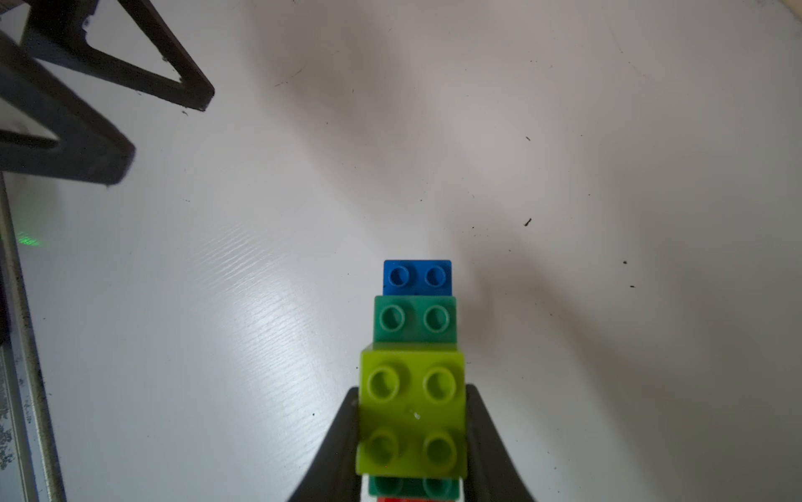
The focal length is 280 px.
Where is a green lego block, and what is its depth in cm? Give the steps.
Location: (413, 375)
Edges: (359, 409), (464, 411)
Apparent size = sqrt((464 - 359)**2 + (411 - 409)**2) = 105 px
Physical size ~ 3.1 cm
Distance from the camera = focal length * physical size / apparent size = 280 * 3.1 / 105 = 8.3 cm
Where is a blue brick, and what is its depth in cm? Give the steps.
Location: (421, 277)
Edges: (383, 277), (451, 278)
Apparent size = sqrt((451 - 383)**2 + (278 - 277)**2) = 68 px
Physical size ~ 2.8 cm
Distance from the camera = focal length * physical size / apparent size = 280 * 2.8 / 68 = 11.5 cm
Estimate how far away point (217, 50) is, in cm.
27.2
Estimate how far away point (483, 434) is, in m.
0.074
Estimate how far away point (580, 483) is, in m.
0.192
